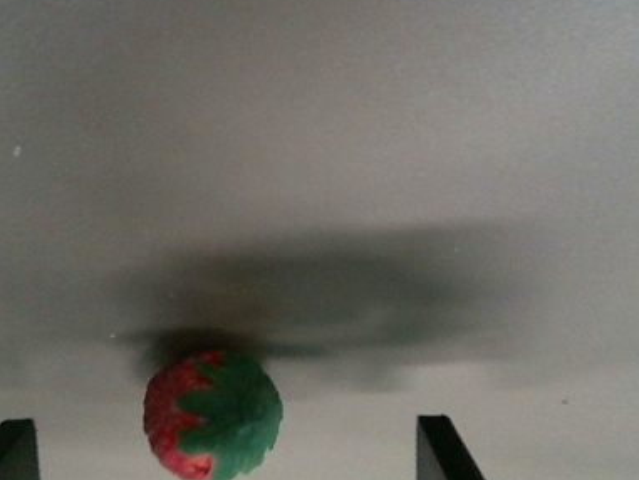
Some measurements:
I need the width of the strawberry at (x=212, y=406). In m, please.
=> about 0.032 m
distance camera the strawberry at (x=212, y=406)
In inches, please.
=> about 5.9 in
